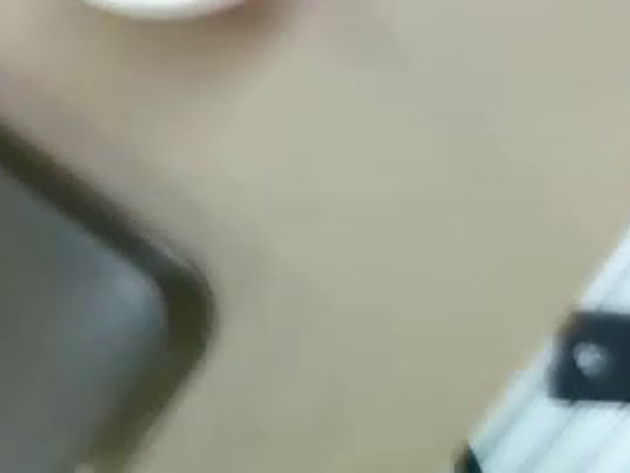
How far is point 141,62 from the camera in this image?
33.9cm

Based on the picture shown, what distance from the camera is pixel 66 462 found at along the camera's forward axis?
35.0 cm

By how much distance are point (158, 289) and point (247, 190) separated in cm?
5.4

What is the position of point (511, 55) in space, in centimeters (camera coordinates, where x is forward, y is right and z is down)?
(34.5, 8.2, -7.7)

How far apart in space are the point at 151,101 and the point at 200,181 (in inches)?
1.52

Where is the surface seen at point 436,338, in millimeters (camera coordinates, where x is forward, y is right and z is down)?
(354, 51, 42)

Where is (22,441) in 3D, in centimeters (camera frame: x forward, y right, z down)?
(34.8, -12.8, 8.7)

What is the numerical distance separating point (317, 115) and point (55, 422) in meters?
0.171

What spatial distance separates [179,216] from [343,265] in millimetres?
70

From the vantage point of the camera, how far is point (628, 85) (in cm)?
34.8

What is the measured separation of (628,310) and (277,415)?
26.7 cm

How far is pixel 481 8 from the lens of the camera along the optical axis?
0.343 m

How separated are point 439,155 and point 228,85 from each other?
9.1 cm

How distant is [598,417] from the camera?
0.509 metres

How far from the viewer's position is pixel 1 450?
34.8 centimetres

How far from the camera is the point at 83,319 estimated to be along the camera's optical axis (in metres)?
0.345

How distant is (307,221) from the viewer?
0.347 m

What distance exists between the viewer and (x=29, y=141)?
12.86 inches
